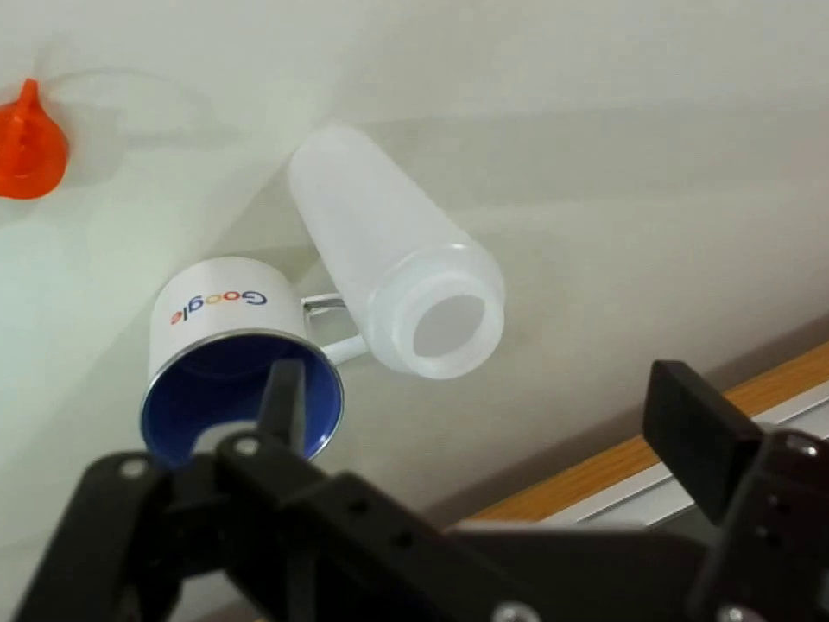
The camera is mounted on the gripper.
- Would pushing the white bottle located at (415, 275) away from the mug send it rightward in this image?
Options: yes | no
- yes
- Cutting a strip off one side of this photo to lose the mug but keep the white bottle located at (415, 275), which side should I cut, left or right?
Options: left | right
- left
